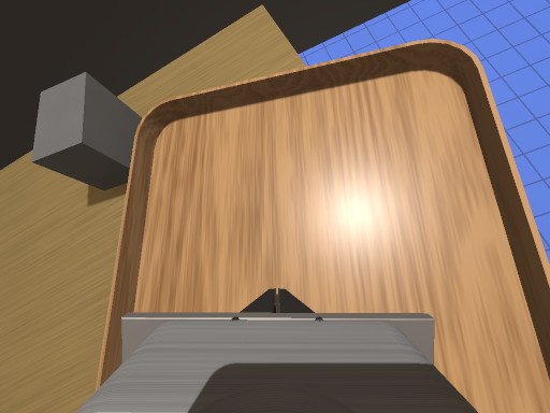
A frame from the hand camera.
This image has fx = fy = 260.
range to the tray located at [346, 212] (millimeters)	166
range to the block located at [85, 132] (millimeters)	174
range to the spot at pixel [218, 208] (millimeters)	192
range to the spot at pixel [214, 161] (millimeters)	205
range to the spot at pixel [378, 11] (millimeters)	1327
range to the spot at pixel [37, 302] (millimeters)	214
depth of the spot at pixel [15, 148] (millimeters)	1791
the spot at pixel [205, 310] vs the spot at pixel [266, 369] farther	spot at pixel [205, 310]
